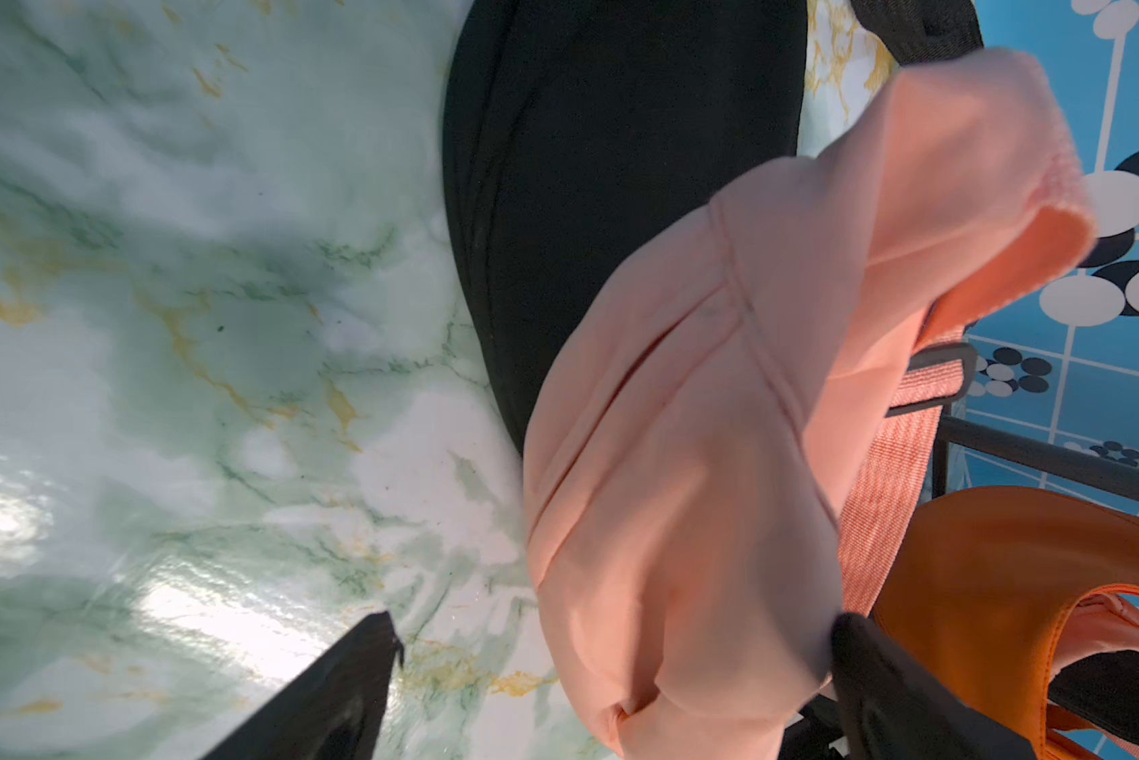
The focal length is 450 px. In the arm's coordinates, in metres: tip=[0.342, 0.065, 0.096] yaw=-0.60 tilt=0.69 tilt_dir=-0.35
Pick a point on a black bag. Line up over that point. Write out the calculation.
Black bag: pixel (609, 176)
Spot straight below the gripper: (455, 479)
Gap right in the picture ~ 0.060 m
Gap up in the picture ~ 0.092 m
Picture right, in the arm's axes = (cos(yaw), sin(yaw)) = (cos(-0.60), sin(-0.60)) = (0.825, -0.565)
Picture up, in the arm's axes = (-sin(yaw), cos(yaw)) = (0.565, 0.825)
Move = gap right * picture right + gap up * picture up = 0.060 * (0.825, -0.565) + 0.092 * (0.565, 0.825) = (0.101, 0.042) m
Goal = tip + move = (0.342, 0.065) + (0.101, 0.042) = (0.443, 0.107) m
Distance to move = sqrt(0.101**2 + 0.042**2) = 0.109 m
Lined up before moving (within 0.02 m)? 0.109 >= 0.02, so no
